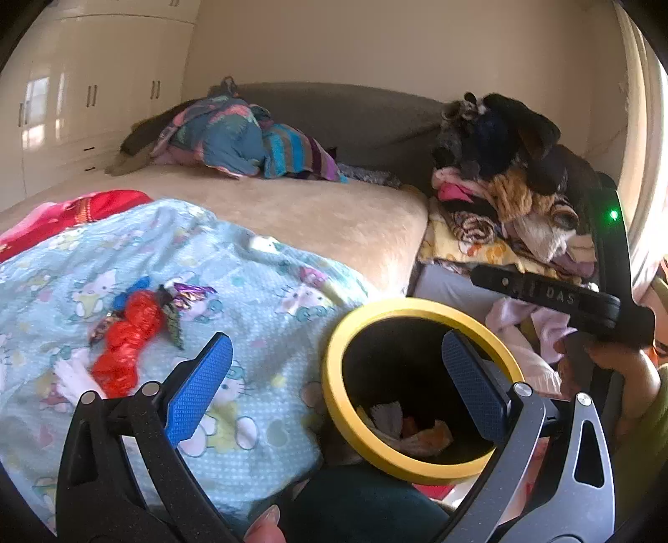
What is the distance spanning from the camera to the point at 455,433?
0.314 m

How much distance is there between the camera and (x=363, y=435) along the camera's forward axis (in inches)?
7.27

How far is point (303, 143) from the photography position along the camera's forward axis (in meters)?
1.127

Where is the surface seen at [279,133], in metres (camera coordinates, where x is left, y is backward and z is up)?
(0.270, -1.144, 0.660)

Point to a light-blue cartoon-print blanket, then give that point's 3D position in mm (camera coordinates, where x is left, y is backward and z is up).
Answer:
[259, 267], at (121, -407, -3)

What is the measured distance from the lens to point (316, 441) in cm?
22.0

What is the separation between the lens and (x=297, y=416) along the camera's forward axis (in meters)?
0.218

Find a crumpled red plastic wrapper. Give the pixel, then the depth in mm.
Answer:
(125, 347), 191 mm

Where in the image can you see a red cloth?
(79,213)

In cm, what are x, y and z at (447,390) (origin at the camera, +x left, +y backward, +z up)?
(-19.4, -37.3, -21.3)

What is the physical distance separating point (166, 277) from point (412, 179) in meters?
1.443

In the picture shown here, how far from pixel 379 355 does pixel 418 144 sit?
1.371 meters

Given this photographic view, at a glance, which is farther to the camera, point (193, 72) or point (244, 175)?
point (193, 72)

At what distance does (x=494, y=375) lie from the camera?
7.4 centimetres

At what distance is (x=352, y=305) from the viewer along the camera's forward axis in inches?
14.72

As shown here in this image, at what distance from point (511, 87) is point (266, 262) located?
1.954 metres

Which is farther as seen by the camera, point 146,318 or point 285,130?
point 285,130

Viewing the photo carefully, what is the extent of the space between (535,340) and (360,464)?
68.9 cm

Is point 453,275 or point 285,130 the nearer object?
point 453,275

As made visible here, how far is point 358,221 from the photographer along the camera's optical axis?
2.449ft
